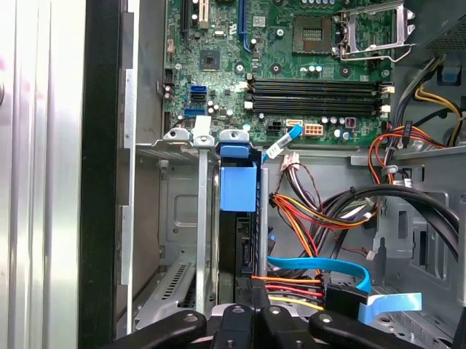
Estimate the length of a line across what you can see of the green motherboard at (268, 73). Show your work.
True span ≈ 24.2 cm
Endpoints: (164, 73), (389, 73)
Span in pixels = 389 - 164 = 225 px
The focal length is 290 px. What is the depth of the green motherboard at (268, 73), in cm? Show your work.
Distance = focal length × true span / span in pixels = 290 × 24.2 / 225 = 31.2 cm
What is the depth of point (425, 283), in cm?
24.8
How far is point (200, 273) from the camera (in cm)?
17.4
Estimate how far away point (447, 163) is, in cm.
22.6
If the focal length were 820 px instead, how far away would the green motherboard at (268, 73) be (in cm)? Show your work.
Distance = focal length × true span / span in pixels = 820 × 24.2 / 225 = 88.2 cm
